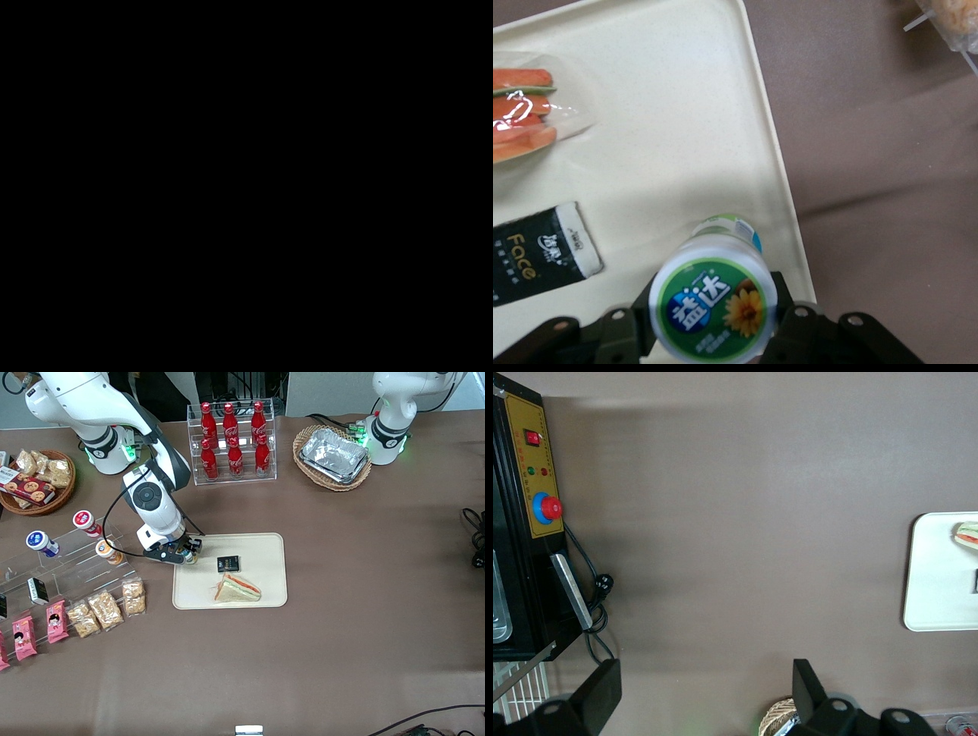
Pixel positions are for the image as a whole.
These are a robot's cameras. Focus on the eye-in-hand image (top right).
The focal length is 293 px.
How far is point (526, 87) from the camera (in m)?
0.18
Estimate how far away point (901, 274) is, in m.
0.21
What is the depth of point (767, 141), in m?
0.20
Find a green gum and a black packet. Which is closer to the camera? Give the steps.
Green gum: pixel (710, 301), depth ≈ 12.3 cm
Black packet: pixel (540, 251), depth ≈ 19.1 cm
Compare the depths: 12.3 < 19.1
Answer: green gum
